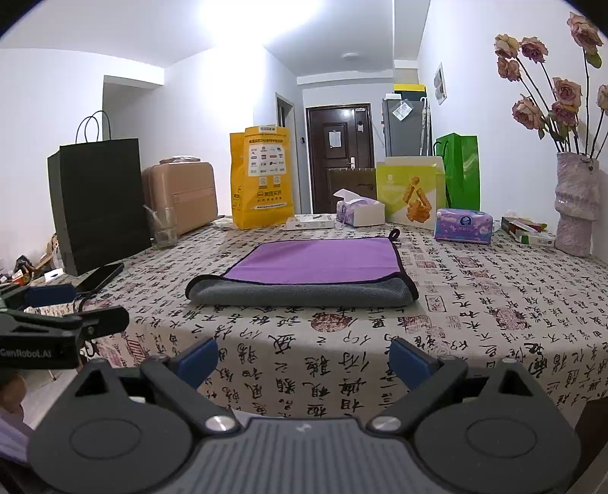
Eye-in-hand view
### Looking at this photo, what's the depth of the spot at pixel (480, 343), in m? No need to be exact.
I'd estimate 0.23 m.

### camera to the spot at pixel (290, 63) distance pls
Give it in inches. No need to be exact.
139 in, roughly.

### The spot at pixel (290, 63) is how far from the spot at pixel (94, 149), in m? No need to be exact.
It's about 4.26 m.

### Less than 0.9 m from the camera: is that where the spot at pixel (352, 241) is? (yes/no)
Yes

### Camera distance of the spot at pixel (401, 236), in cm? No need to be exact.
Close to 65 cm.

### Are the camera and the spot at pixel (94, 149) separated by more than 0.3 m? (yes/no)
Yes

